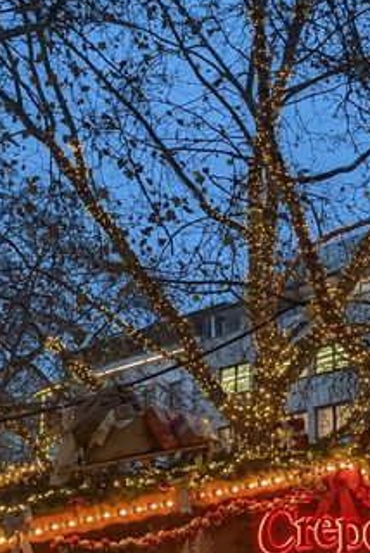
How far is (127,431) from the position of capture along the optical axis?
929 cm

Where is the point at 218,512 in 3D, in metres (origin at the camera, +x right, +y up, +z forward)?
(0.28, -1.93, 9.01)

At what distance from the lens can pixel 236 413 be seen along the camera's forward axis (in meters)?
15.7

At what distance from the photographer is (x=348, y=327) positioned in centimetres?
1527

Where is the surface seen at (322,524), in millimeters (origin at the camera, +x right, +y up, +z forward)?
(1208, -2170, 9690)

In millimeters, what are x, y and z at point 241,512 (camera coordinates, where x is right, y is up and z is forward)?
(471, -1957, 9171)

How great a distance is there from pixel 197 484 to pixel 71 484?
3.47 feet

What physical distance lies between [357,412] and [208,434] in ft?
29.7

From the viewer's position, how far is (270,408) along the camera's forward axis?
15608 millimetres

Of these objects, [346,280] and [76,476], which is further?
[346,280]

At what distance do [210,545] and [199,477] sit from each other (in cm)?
61

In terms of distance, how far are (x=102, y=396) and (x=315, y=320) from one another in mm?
6716

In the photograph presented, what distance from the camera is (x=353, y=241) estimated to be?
899 inches

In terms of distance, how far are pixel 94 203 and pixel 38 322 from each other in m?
8.17

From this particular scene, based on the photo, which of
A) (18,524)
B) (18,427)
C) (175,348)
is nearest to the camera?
(18,524)

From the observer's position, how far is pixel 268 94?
49.5ft

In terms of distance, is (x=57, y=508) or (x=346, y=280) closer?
(x=57, y=508)

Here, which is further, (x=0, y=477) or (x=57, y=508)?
(x=0, y=477)

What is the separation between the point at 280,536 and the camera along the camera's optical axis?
31.0 feet

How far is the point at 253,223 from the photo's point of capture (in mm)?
16200

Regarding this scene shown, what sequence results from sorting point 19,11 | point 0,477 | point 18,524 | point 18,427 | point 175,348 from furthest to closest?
point 175,348 → point 18,427 → point 0,477 → point 19,11 → point 18,524

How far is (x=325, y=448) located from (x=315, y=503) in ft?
1.72

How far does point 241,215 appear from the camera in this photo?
16593 mm
